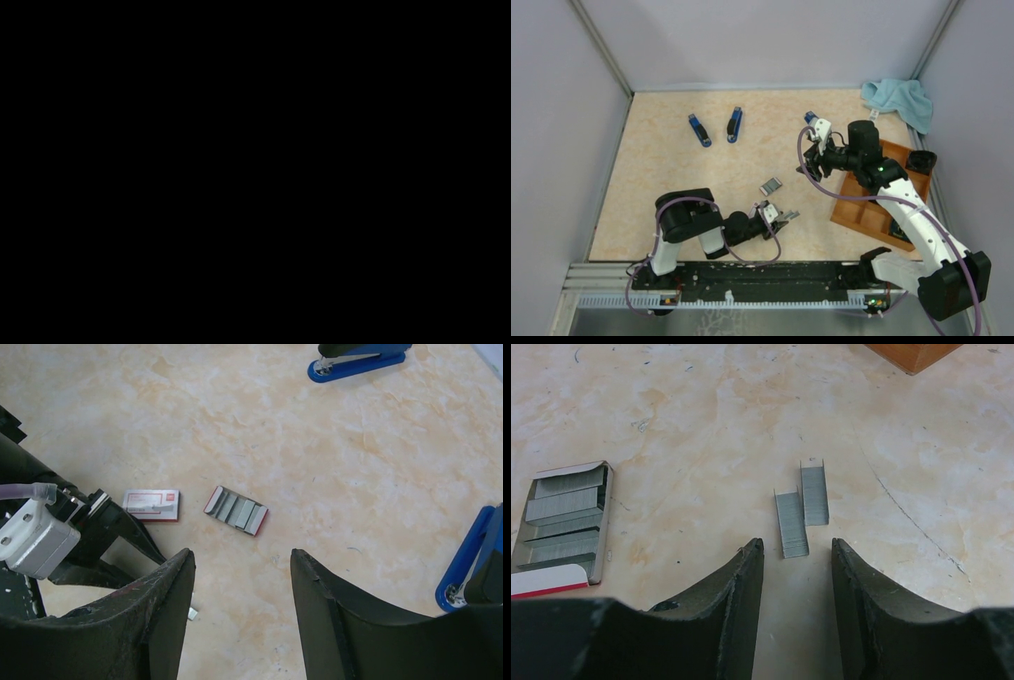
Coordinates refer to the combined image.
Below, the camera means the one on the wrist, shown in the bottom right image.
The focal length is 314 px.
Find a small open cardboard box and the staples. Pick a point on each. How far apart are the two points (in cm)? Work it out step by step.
Small open cardboard box: pixel (559, 516), depth ≈ 16.0 cm
Staples: pixel (792, 523), depth ≈ 16.1 cm
Gap across the image ≈ 12.0 cm
Depth gap = 16.1 - 16.0 = 0.1 cm
Total distance = √(gap across the image² + depth gap²) = √(12.0² + 0.1²) = 12.0 cm
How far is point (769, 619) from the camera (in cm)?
14.0
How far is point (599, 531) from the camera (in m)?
0.156
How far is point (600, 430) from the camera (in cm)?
19.8
